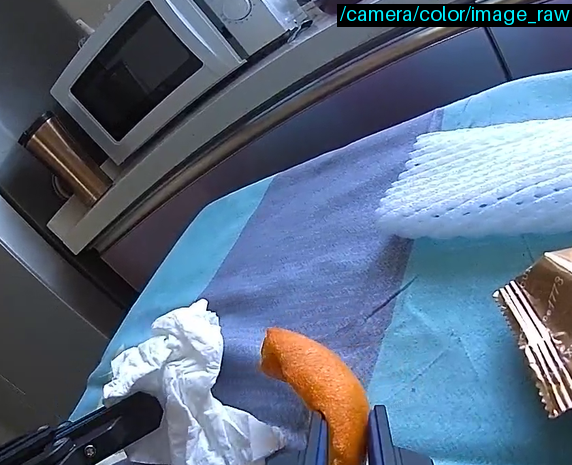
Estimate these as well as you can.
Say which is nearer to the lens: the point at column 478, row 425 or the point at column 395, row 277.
Closer: the point at column 478, row 425
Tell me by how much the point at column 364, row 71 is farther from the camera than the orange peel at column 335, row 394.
36.5 cm more distance.
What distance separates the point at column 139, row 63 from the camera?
Roughly 70.9 cm.
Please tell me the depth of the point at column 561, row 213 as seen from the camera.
Roughly 13.4 cm from the viewpoint.
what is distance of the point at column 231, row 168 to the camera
Estimated at 59.1 cm.
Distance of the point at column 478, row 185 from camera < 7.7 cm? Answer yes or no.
No
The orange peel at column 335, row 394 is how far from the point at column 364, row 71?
Roughly 44.7 cm in a straight line.
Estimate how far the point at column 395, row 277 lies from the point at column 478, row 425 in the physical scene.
I get 8.7 cm.
